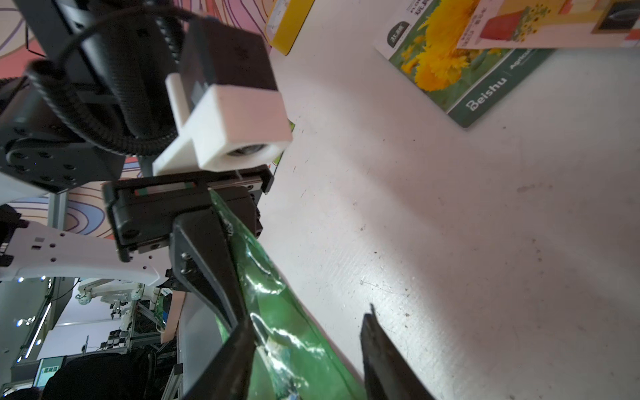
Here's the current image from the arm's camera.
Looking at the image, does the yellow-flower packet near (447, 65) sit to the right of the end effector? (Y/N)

Y

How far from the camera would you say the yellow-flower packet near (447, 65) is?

22 cm

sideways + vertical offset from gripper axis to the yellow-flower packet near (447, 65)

right: 13 cm, then up: 10 cm

